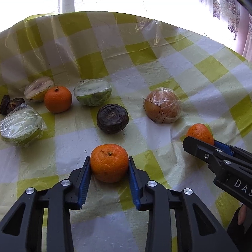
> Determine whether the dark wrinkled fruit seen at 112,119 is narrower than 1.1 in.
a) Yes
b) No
b) No
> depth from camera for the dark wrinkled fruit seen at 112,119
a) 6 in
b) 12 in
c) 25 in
a) 6 in
